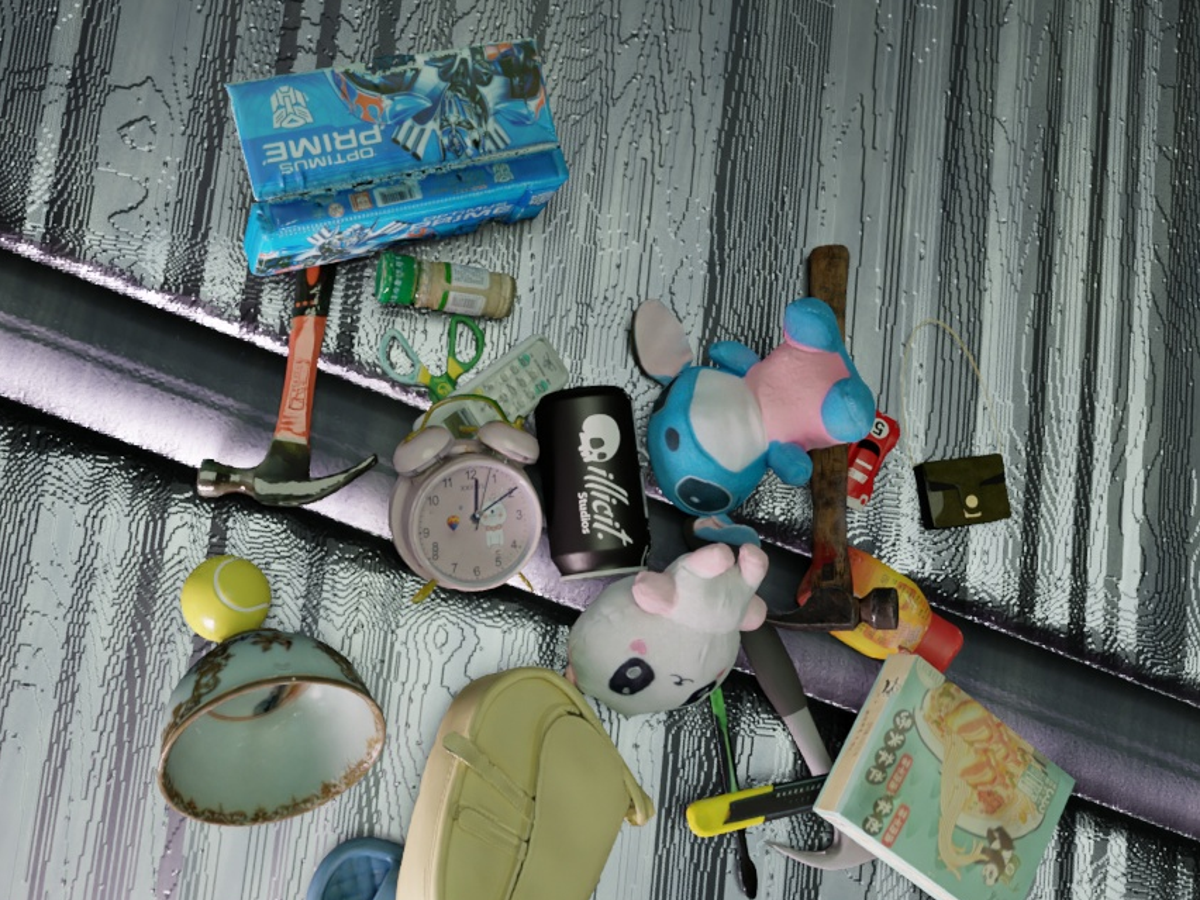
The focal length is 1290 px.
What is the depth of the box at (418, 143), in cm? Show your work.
Endpoints: (250, 182), (555, 125)
Physical size ≈ 23.7 cm
Size in pixels = √((555 − 250)² + (182 − 125)²) = 310 px
Distance from the camera = focal length × physical size ÷ size in pixels = 1290 × 23.7 ÷ 310 = 98.6 cm
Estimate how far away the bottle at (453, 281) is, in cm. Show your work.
Endpoints: (376, 276), (514, 296)
Physical size ≈ 11.2 cm
Size in pixels = √((514 − 376)² + (296 − 276)²) = 139 px
Distance from the camera = focal length × physical size ÷ size in pixels = 1290 × 11.2 ÷ 139 = 103.9 cm
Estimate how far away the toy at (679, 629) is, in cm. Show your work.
Endpoints: (567, 678), (763, 599)
Physical size ≈ 16.0 cm
Size in pixels = √((763 − 567)² + (678 − 599)²) = 211 px
Distance from the camera = focal length × physical size ÷ size in pixels = 1290 × 16.0 ÷ 211 = 97.8 cm
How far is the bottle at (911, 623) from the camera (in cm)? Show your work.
Endpoints: (807, 571), (951, 663)
Physical size ≈ 14.0 cm
Size in pixels = √((951 − 807)² + (663 − 571)²) = 171 px
Distance from the camera = focal length × physical size ÷ size in pixels = 1290 × 14.0 ÷ 171 = 105.6 cm
